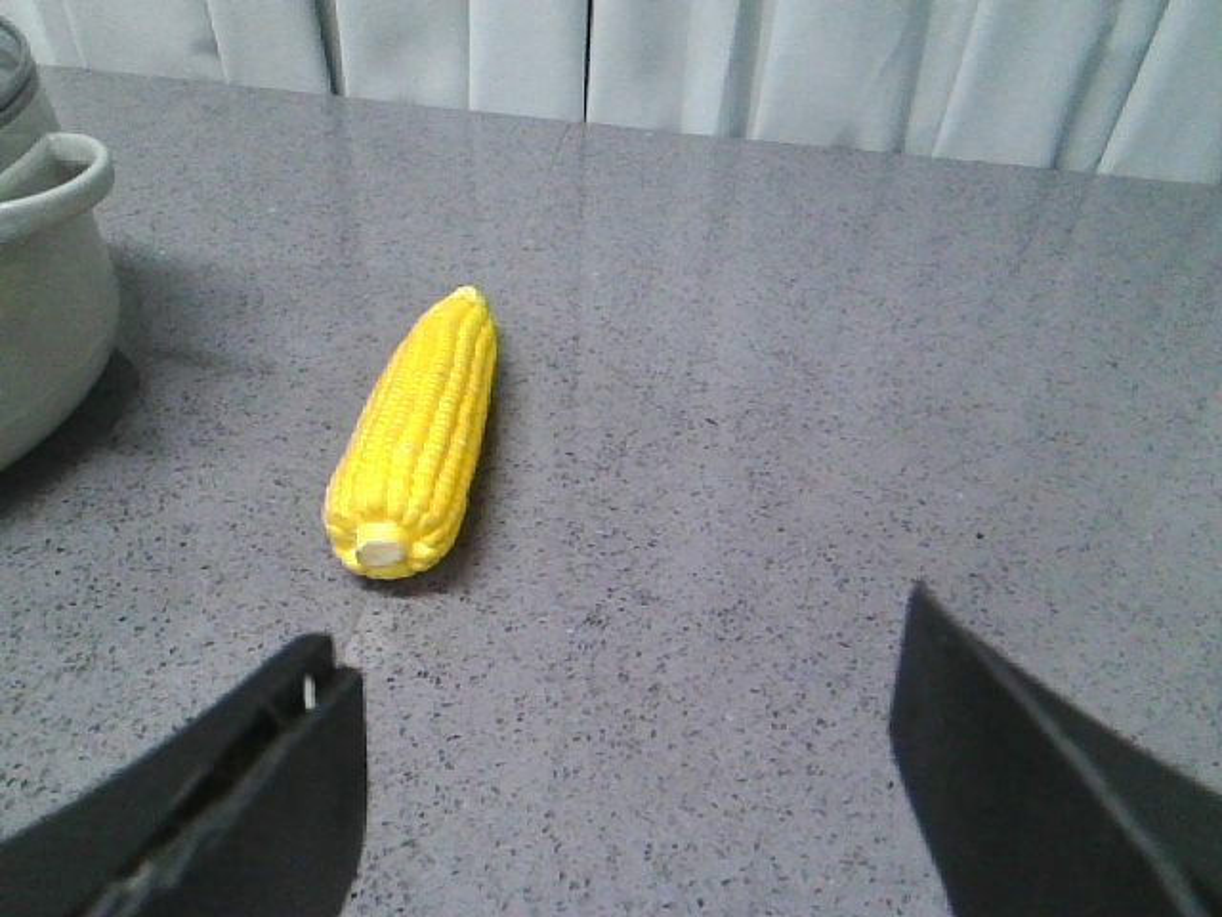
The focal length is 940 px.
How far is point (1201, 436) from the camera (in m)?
0.457
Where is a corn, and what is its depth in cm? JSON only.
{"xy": [401, 482], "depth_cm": 32.8}
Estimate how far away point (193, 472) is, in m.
0.395
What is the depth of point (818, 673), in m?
0.332
